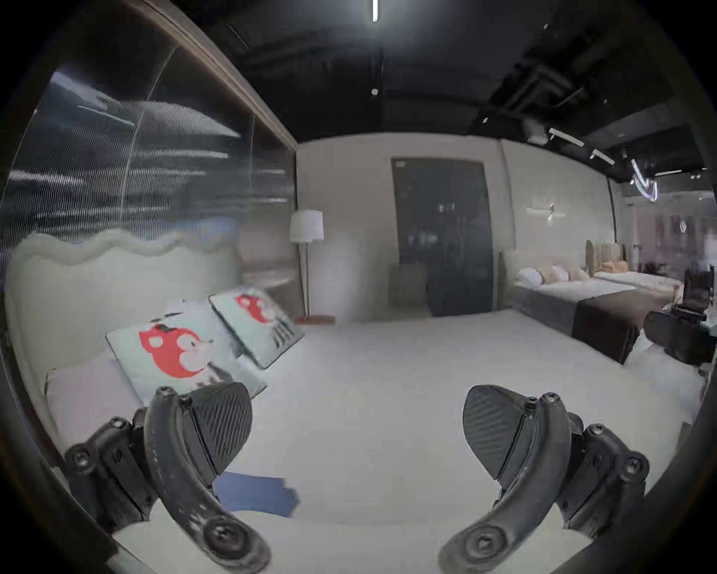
How much farther away does the spot at 232,259 sit than the spot at 407,432? About 3 feet.
How much farther away does the spot at 486,283 sit than the spot at 236,173? About 5 feet.
How much farther away does the spot at 433,219 sit than the spot at 387,408? About 7 feet.
